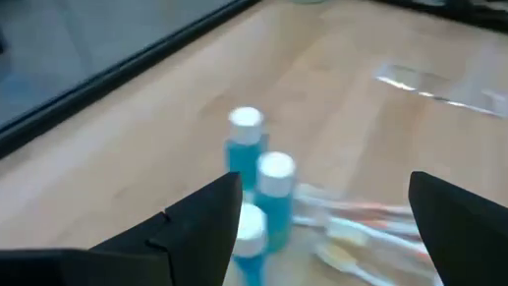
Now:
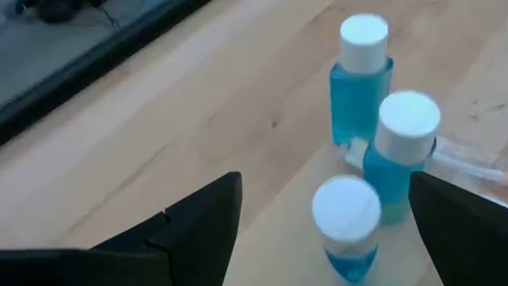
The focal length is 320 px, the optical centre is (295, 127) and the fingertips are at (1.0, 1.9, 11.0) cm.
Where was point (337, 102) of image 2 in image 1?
[233, 164]
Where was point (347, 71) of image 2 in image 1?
[238, 143]
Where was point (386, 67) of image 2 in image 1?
[263, 139]
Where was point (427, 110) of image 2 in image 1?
[286, 162]
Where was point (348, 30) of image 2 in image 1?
[235, 117]
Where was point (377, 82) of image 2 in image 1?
[258, 148]
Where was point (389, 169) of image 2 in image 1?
[270, 202]
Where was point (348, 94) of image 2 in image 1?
[240, 158]
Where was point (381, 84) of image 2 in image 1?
[261, 149]
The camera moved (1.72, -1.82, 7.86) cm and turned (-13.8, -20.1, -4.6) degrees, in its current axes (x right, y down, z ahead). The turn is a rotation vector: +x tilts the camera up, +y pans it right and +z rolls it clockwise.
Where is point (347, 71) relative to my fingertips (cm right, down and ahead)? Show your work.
In image 1: (238, 143)
Lens distortion: small
Without the rotation = (238, 143) rotated by (13.8, 20.1, 4.6) degrees = (354, 64)
Disparity in x = 354 - 347 = 7 px, too small to triangulate
Depth ≈ 16.1 cm
Right of the camera = (x - centre x) · depth / focal length = (347 - 295) · 16.1 / 320 = 2.6 cm
Down from the camera = (y - centre y) · depth / focal length = (71 - 127) · 16.1 / 320 = -2.8 cm
From the fingertips = (right, down, depth) - fingertips = (2.6, -2.8, 16.1) - (1.0, 1.9, 11.0) = (1.6, -4.7, 5.1) cm
Would the fingertips close on that exact spot? no
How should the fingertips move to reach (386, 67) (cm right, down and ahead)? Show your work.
In image 1: (263, 139)
Lens distortion: small
Without the rotation = (263, 139) rotated by (13.8, 20.1, 4.6) degrees = (380, 61)
Disparity in x = 380 - 386 = -6 px, too small to triangulate
Depth ≈ 16.3 cm
Right of the camera = (x - centre x) · depth / focal length = (386 - 295) · 16.3 / 320 = 4.6 cm
Down from the camera = (y - centre y) · depth / focal length = (67 - 127) · 16.3 / 320 = -3.1 cm
From the fingertips = (right, down, depth) - fingertips = (4.6, -3.1, 16.3) - (1.0, 1.9, 11.0) = (3.6, -5.0, 5.3) cm
Would the fingertips close on that exact spot? no
